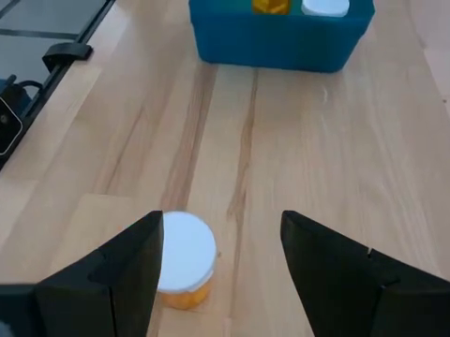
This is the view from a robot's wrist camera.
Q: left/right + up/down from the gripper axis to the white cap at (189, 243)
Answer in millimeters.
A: The sideways and vertical offset from the gripper's axis to the white cap at (189, 243) is 12 millimeters left and 40 millimeters down.
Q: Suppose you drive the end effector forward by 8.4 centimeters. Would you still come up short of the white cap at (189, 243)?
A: No.
